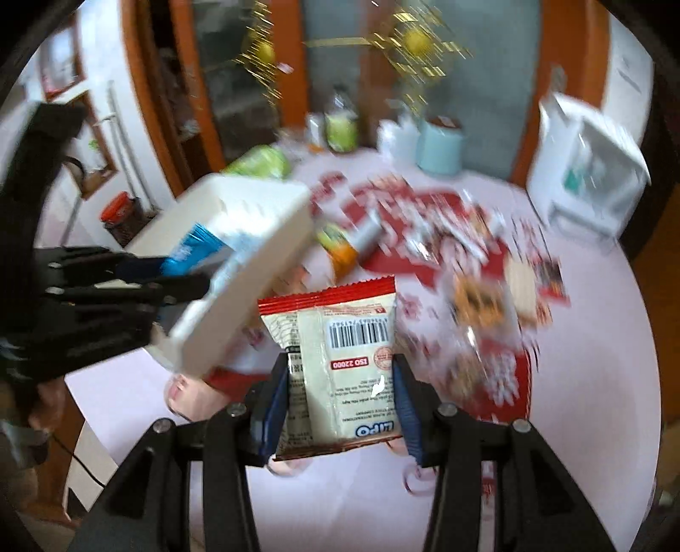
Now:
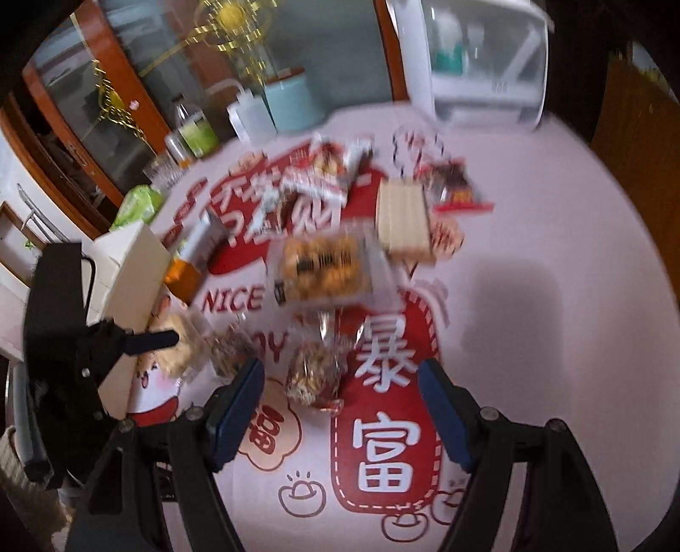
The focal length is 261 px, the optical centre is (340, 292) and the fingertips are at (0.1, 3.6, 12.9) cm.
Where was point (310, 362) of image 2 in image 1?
[470, 369]
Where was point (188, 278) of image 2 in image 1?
[350, 264]
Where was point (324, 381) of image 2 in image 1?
[476, 383]
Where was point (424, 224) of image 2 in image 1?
[535, 300]
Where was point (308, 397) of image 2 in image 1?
[464, 392]
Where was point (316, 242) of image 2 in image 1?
[479, 286]
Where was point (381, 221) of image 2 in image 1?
[512, 288]
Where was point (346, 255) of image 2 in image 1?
[499, 305]
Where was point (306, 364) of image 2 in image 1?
[467, 369]
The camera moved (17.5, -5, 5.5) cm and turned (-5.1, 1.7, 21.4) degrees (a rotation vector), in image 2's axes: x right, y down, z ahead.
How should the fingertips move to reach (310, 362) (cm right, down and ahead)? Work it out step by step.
Same point in image 1: (470, 369)
Lens distortion: too large to triangulate
Estimated depth ≈ 20.2 cm
Right of the camera ≈ -2.4 cm
Down from the camera ≈ 5.6 cm
Offset = (right, down, depth) - fingertips = (-2.4, 5.6, 20.2) - (0.1, 3.6, 12.9) = (-2.5, 2.0, 7.3) cm
Between the fingers? no
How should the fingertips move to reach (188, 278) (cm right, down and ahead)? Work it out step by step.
Same point in image 1: (350, 264)
Lens distortion: too large to triangulate
Estimated depth ≈ 29.3 cm
Right of the camera ≈ -19.6 cm
Down from the camera ≈ -1.7 cm
Offset = (right, down, depth) - fingertips = (-19.6, -1.7, 29.3) - (0.1, 3.6, 12.9) = (-19.7, -5.3, 16.4) cm
Between the fingers? no
